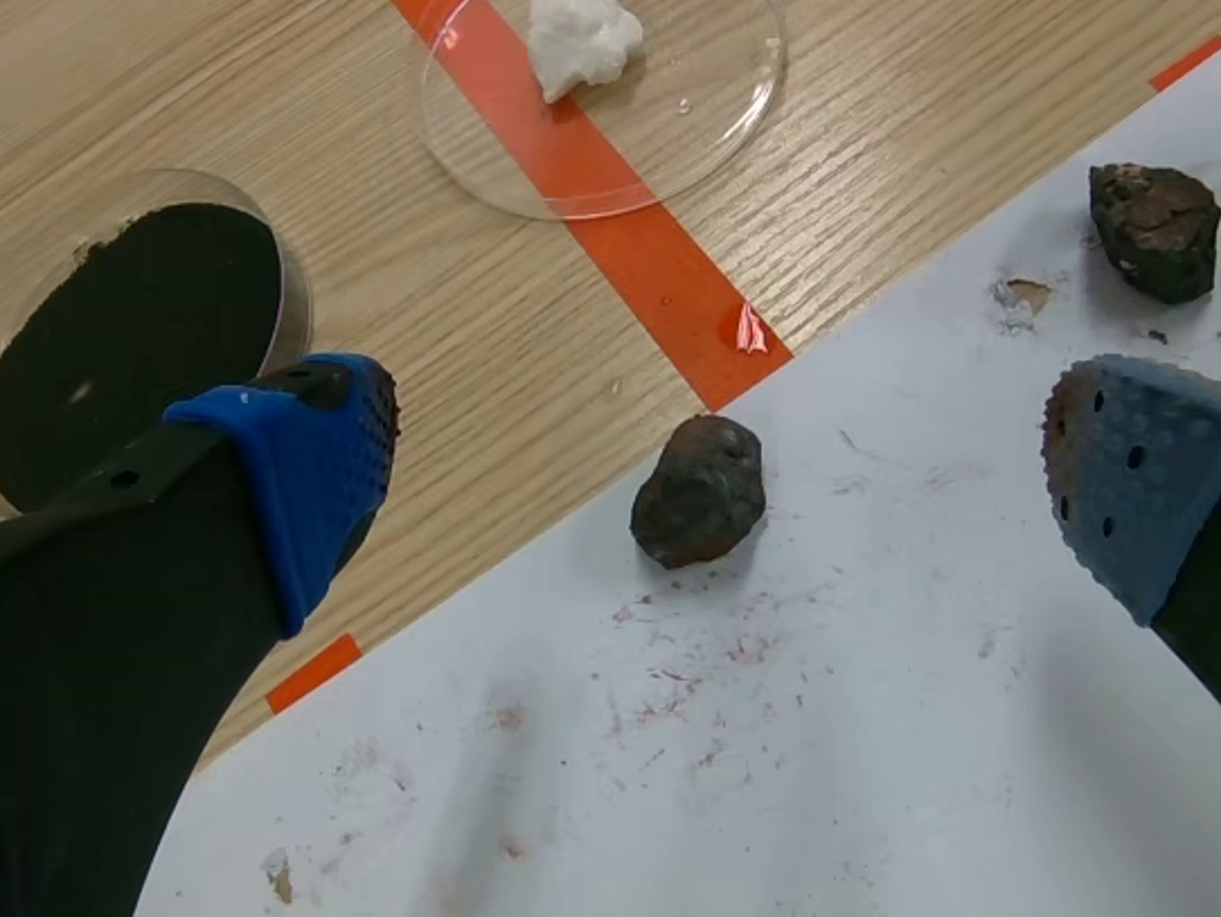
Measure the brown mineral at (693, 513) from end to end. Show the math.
Real span ≈ 2.8 cm
Edges: (664, 565), (744, 427)
Span in pixels = √((744 - 664)² + (565 - 427)²) = 160 px
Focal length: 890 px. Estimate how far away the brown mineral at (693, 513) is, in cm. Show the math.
Distance = focal length · real span / span in pixels = 890 · 2.8 / 160 = 15.6 cm
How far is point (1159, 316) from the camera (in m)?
0.16
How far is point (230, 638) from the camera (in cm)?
8.7
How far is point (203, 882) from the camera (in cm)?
15.7
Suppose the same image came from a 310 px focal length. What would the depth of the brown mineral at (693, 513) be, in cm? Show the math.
Distance = focal length · real span / span in pixels = 310 · 2.8 / 160 = 5.4 cm
